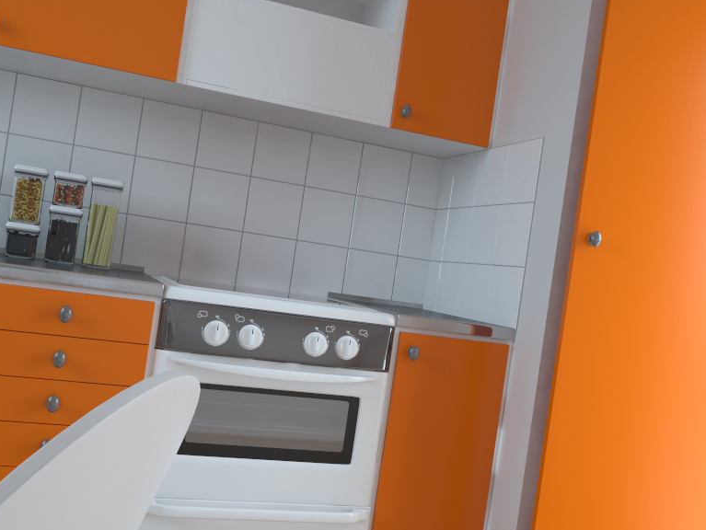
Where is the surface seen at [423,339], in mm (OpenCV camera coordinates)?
(193, 204, 2214)

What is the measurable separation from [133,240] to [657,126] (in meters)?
1.60

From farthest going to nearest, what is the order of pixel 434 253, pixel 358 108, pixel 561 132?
pixel 434 253 → pixel 358 108 → pixel 561 132

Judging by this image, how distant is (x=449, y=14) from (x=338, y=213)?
0.75 m

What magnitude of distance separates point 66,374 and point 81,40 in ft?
2.97

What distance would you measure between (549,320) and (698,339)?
40 cm

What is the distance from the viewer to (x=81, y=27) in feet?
7.24

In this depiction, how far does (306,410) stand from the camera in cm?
212

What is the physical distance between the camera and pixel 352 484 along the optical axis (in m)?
2.16

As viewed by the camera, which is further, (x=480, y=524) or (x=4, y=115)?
(x=4, y=115)

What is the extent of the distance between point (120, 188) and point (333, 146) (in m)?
0.77

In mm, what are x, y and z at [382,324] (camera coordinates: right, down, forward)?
(79, 159, 2177)

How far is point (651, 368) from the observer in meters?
2.12

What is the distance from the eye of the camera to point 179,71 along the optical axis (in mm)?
2303

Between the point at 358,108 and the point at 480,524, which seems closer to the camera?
the point at 480,524

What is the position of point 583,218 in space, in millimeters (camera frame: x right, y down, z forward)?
(585, -118, 2065)

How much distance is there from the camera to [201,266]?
106 inches

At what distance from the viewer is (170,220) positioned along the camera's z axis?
2.65 meters

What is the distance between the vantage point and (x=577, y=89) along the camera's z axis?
7.16 ft

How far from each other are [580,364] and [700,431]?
0.41 meters

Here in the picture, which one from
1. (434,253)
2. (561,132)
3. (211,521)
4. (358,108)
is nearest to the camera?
(211,521)

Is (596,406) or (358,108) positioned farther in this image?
(358,108)

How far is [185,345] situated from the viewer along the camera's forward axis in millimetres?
2006
